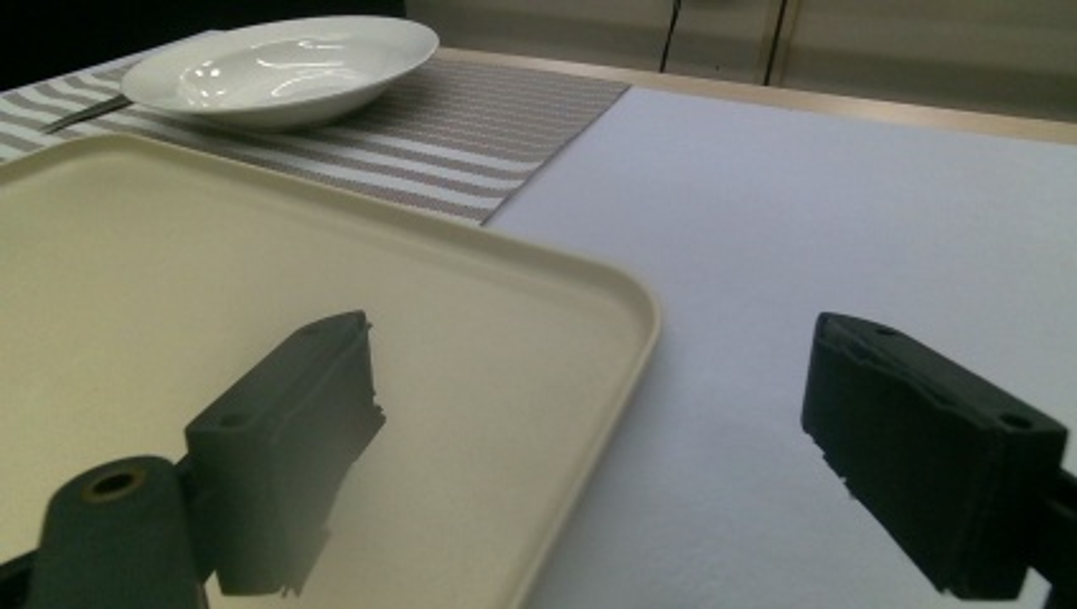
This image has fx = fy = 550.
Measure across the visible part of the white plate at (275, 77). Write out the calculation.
Physical size: about 18.5 cm
Edge pixels: (125, 91), (424, 61)
Apparent size = sqrt((424 - 125)^2 + (91 - 61)^2) = 301 px
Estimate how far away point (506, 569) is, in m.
0.14
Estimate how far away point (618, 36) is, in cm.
112.6
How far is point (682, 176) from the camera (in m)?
0.30
